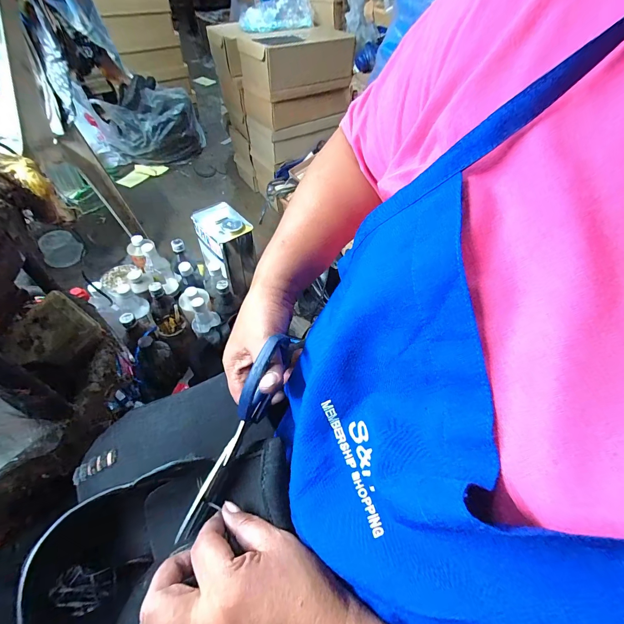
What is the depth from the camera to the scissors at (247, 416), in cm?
28.6
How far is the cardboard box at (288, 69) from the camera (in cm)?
101.9
